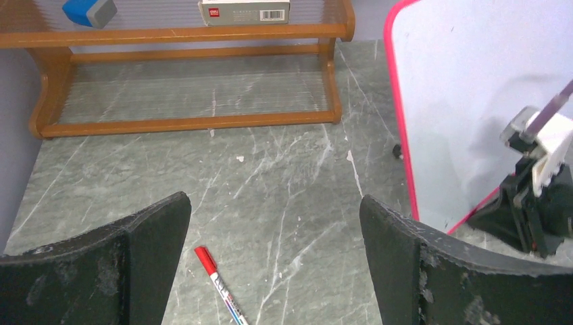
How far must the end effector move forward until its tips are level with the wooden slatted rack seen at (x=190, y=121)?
281 mm
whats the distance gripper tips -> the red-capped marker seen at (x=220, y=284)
270 mm
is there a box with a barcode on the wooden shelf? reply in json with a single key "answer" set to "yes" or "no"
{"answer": "yes"}
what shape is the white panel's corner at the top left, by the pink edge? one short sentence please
it's rounded.
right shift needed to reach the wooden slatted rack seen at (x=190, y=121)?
nope
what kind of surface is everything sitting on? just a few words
a grey marble-look surface
